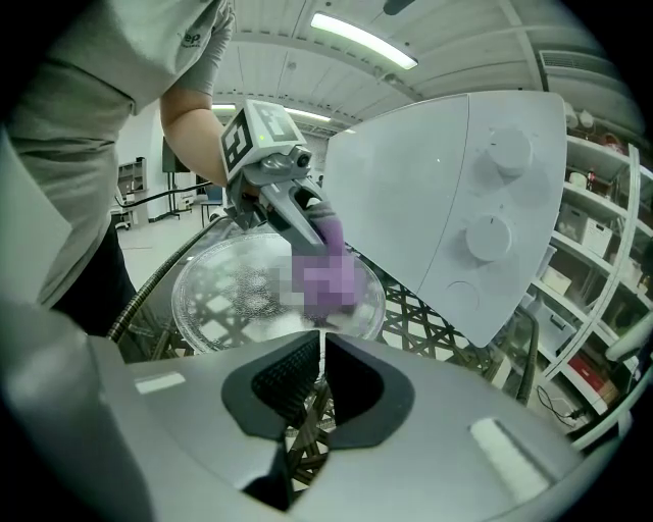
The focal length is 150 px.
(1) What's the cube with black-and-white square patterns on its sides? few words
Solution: A fiducial marker cube
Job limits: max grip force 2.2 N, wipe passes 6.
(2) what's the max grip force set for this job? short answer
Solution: 2.2 N
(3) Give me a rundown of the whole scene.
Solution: A person in a light grey shirt holds a handheld gripper with a marker cube on it over a round clear plate on a glass-topped table with a woven rim. A white microwave with two knobs sits beside it. Behind are white shelves with boxes and other items, under a white ceiling with strip lights.
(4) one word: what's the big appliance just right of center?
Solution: Microwave
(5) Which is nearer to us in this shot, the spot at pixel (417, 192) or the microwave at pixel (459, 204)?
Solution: microwave at pixel (459, 204)
